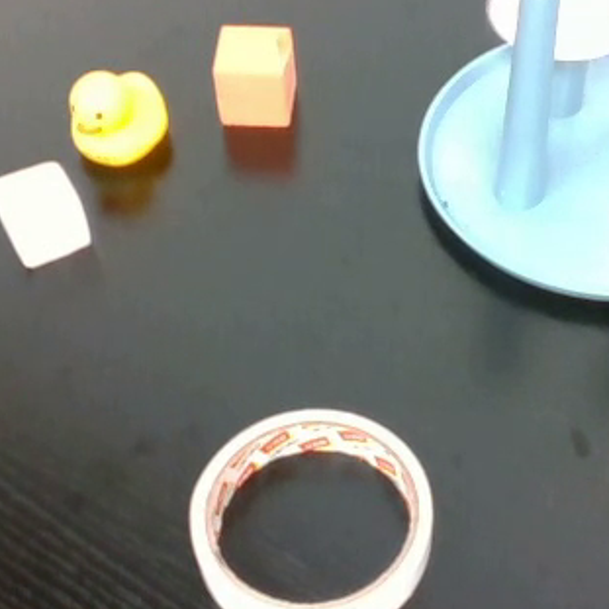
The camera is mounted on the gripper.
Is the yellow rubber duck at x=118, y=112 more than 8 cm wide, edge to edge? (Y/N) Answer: N
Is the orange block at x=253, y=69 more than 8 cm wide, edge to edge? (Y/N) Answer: N
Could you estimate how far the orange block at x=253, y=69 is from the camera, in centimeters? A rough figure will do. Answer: 62
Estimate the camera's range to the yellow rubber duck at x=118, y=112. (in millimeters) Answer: 597
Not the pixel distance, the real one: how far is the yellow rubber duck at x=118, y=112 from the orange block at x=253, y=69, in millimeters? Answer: 73
